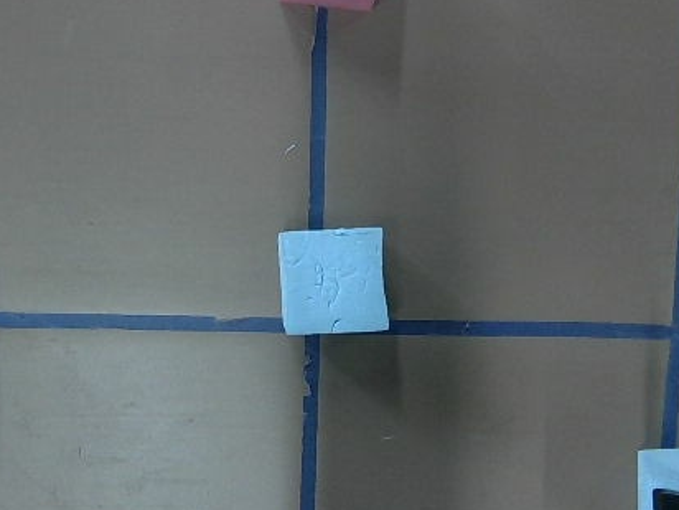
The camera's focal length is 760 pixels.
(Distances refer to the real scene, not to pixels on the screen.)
dist the point at [496, 78] to the point at [338, 154]?
A string stretched from the point at [496, 78] to the point at [338, 154] would measure 11.2 cm.
Could you estimate how far the point at [56, 362] is from the camera?
The z-distance from the camera to the point at [56, 362] is 48.5 cm.
Tell me the distance between the camera and the point at [496, 78].
The camera's distance to the point at [496, 78] comes out to 50.6 cm.
